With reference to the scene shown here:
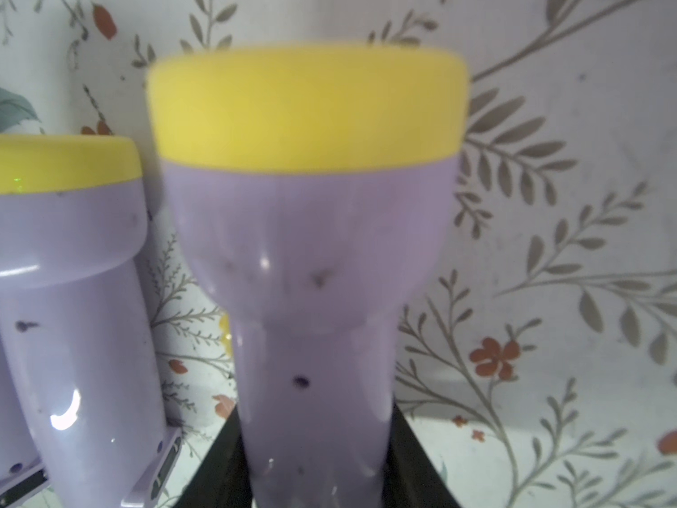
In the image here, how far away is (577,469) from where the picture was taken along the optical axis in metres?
0.10

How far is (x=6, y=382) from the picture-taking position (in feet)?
0.36

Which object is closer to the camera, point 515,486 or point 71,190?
point 71,190

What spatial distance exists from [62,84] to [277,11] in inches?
3.15

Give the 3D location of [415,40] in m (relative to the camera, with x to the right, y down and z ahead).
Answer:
(0.018, -0.048, 0.073)

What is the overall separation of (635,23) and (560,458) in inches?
4.13

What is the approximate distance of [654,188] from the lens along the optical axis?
0.07 meters

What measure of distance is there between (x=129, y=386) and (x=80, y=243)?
0.05 metres

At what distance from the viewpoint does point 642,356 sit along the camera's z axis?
0.273ft

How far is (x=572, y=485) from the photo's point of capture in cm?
9.7

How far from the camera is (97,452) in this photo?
0.09 meters

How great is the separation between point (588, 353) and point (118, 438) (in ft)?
0.47

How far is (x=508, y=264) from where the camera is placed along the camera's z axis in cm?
8.3

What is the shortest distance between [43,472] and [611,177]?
22.2 centimetres

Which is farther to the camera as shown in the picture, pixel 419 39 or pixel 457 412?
pixel 457 412

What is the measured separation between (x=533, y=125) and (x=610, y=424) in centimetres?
7.9

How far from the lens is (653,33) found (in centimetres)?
6.6

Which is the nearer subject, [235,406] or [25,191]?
[25,191]

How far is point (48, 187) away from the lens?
0.06 meters

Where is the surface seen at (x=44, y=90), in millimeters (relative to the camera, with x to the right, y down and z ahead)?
(-103, -53, 96)

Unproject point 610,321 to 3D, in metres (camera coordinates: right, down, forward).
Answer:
(0.069, 0.016, 0.083)
